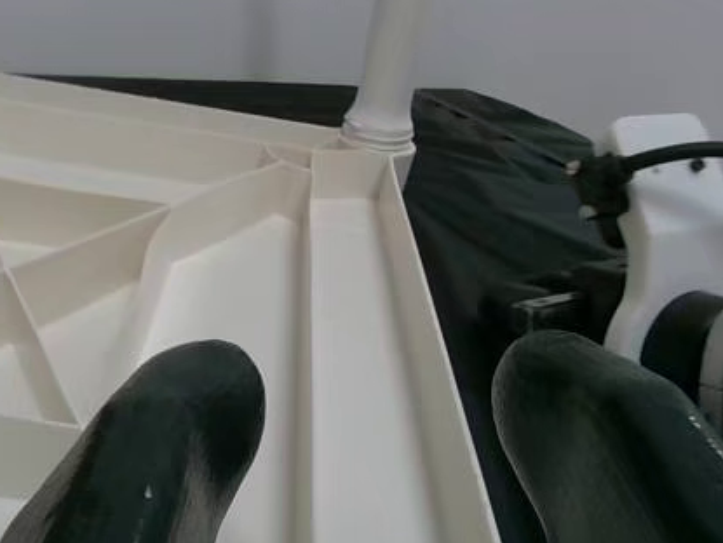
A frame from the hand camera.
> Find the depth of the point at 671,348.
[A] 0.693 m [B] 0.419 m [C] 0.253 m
[C]
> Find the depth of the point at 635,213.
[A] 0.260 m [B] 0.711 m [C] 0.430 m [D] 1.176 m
[A]
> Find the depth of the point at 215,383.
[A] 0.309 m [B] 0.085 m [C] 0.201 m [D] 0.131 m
[B]
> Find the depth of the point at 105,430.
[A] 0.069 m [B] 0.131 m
[A]
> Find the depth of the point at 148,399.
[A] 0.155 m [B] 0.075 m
[B]
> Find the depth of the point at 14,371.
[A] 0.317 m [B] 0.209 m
[B]
